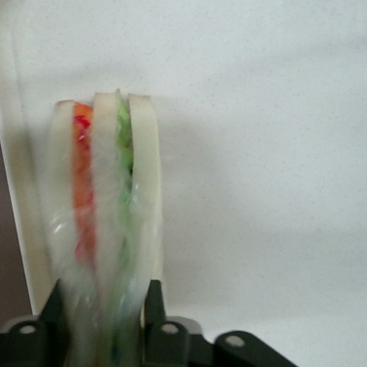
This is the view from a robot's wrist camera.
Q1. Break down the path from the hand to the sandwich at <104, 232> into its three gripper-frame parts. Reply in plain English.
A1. To get to the sandwich at <104, 232>: 0.0 centimetres to the left, 3.7 centimetres up and 2.1 centimetres back.

